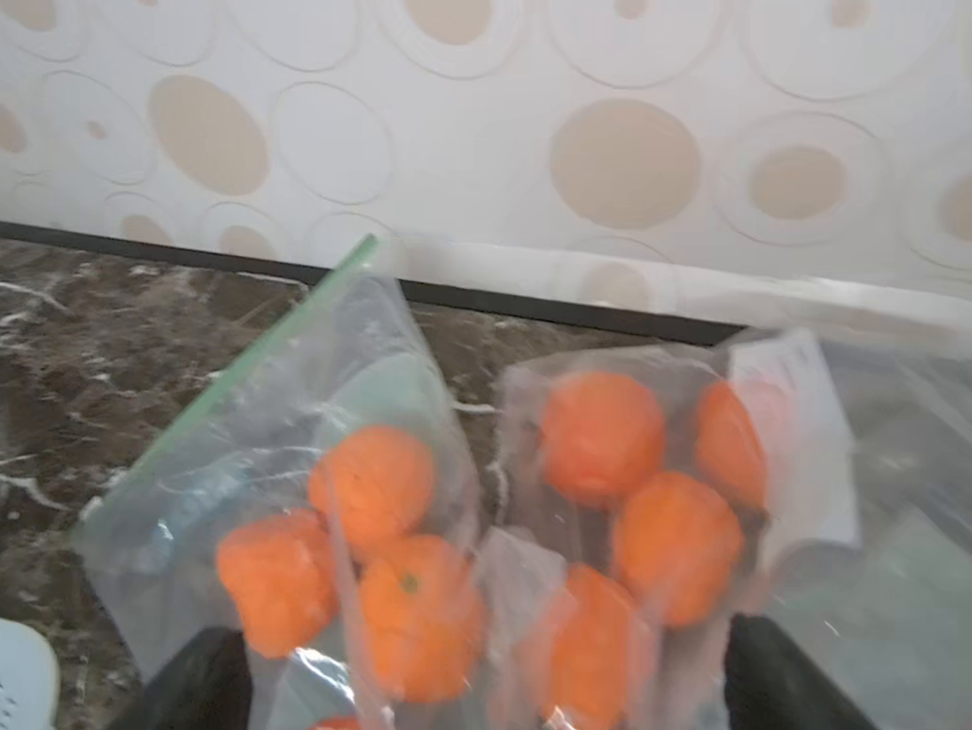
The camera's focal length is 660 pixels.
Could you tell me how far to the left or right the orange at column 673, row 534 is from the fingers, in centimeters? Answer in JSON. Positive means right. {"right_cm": 8.9}
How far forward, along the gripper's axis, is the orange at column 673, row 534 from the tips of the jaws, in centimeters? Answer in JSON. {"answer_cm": 17.0}
